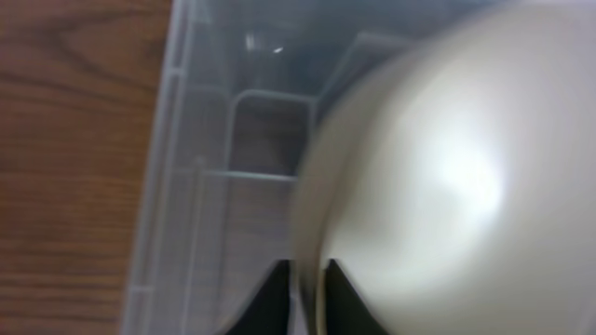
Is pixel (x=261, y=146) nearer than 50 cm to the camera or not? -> Yes
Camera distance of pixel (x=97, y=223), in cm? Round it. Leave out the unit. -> 22
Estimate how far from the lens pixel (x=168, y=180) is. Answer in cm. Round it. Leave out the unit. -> 24
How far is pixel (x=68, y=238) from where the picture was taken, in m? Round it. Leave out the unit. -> 0.22
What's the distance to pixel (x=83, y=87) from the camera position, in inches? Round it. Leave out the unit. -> 9
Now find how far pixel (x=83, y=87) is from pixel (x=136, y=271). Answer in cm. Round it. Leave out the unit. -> 15
